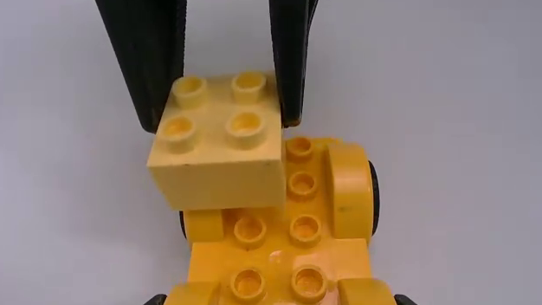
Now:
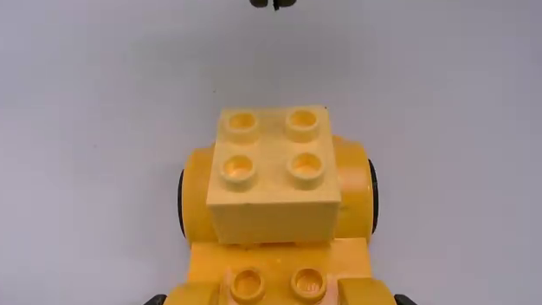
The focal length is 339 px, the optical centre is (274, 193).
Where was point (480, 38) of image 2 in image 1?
[482, 47]
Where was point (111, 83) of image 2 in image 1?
[117, 76]
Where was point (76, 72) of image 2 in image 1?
[83, 63]
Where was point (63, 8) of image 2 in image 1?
[71, 1]
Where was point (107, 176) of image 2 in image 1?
[112, 166]
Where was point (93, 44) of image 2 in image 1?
[100, 37]
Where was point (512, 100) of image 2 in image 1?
[512, 108]
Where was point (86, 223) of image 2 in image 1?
[89, 212]
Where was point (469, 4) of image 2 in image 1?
[472, 14]
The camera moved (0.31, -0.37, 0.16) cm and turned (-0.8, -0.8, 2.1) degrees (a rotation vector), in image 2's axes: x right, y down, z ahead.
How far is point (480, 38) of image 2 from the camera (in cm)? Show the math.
In image 1: (482, 47)
Lens distortion: small
Without the rotation = (482, 47) rotated by (0.8, 0.8, -2.1) degrees = (484, 32)
Parallax in y = 32 - 38 = -6 px, too small to triangulate
Estimated depth ≈ 18.3 cm
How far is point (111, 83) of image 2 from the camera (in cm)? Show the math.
In image 1: (117, 76)
Lens distortion: small
Without the rotation = (117, 76) rotated by (0.8, 0.8, -2.1) degrees = (118, 77)
Parallax in x = 118 - 111 = 7 px, too small to triangulate
Estimated depth ≈ 18.3 cm
